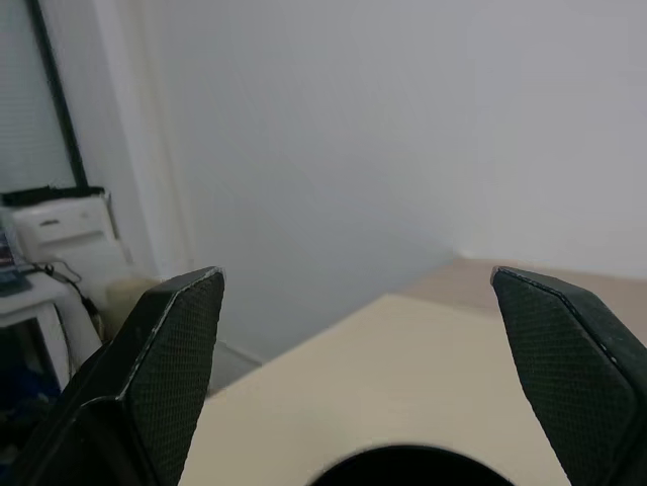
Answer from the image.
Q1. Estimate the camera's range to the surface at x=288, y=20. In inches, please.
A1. Close to 30.1in.

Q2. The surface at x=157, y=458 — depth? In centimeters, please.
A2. Maybe 6.3cm.

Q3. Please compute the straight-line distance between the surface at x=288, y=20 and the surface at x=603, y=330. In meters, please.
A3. They're about 0.838m apart.

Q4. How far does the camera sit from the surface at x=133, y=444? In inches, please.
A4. Depth: 2.3in.

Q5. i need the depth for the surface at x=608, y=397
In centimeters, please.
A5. Approximately 6.2cm.

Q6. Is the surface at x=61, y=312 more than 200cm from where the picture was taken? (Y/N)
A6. N

